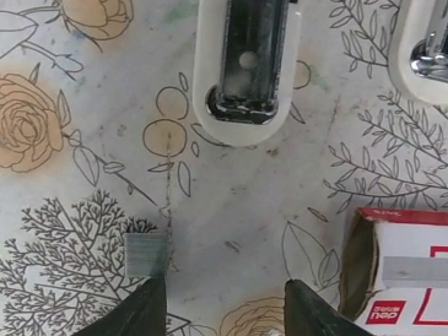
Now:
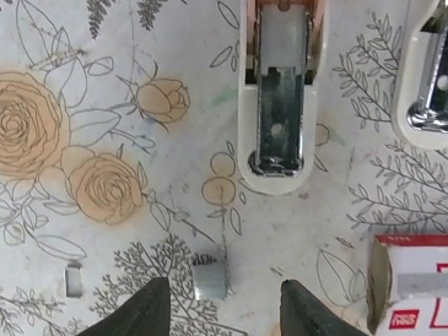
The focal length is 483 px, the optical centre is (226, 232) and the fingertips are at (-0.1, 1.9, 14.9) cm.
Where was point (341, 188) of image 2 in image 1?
[320, 146]
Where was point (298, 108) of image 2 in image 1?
[278, 32]
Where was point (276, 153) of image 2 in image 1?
[244, 92]
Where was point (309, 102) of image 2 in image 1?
[292, 26]
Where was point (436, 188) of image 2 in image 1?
[432, 155]
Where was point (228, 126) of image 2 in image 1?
[183, 53]
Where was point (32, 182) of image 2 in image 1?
out of view
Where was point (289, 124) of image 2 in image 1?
[263, 54]
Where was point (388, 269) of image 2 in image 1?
[374, 250]
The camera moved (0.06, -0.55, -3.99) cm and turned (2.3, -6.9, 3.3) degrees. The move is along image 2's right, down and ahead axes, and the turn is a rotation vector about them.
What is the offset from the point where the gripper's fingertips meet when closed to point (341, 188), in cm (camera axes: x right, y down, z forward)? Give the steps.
In image 1: (320, 146)
Lens distortion: small
With the camera's turn undone = (320, 146) rotated by (-2.3, 6.9, -3.3) degrees = (376, 156)
Disparity in x = 376 - 341 = 35 px
Pixels from centre = 376 - 226 = 150 px
Depth = (focal length · move right - pixels from centre · move ahead) / disparity = (483 · 0.06 - 150 · (-3.99)) / 35 = (28.98 - (-598.5)) / 35 = 627.48 / 35 = 17.9 cm
Right of the camera = (x - centre x) · depth / focal length = (341 - 226) · 17.9 / 483 = 4.3 cm
Down from the camera = (y - centre y) · depth / focal length = (188 - 232) · 17.9 / 483 = -1.6 cm
From the fingertips = (right, down, depth) - fingertips = (4.3, -1.6, 17.9) - (-0.1, 1.9, 14.9) = (4.4, -3.5, 3.0) cm
If I closed now, would that point be between the fingertips? no
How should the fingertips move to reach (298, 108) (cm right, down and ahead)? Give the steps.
In image 1: (278, 32)
Lens distortion: small
With the camera's turn undone = (278, 32) rotated by (-2.3, 6.9, -3.3) degrees = (325, 47)
Disparity in y = 47 - 108 = -61 px
Pixels from centre = 47 - 232 = -185 px
Depth = (focal length · move down - pixels from centre · move ahead) / disparity = (483 · (-0.55) - (-185) · (-3.99)) / (-61) = (-265.65 - 738.15) / (-61) = -1003.8 / (-61) = 16.5 cm
Right of the camera = (x - centre x) · depth / focal length = (298 - 226) · 16.5 / 483 = 2.5 cm
Down from the camera = (y - centre y) · depth / focal length = (108 - 232) · 16.5 / 483 = -4.2 cm
From the fingertips = (right, down, depth) - fingertips = (2.5, -4.2, 16.5) - (-0.1, 1.9, 14.9) = (2.6, -6.1, 1.6) cm
If I closed now, would that point be between the fingertips? no
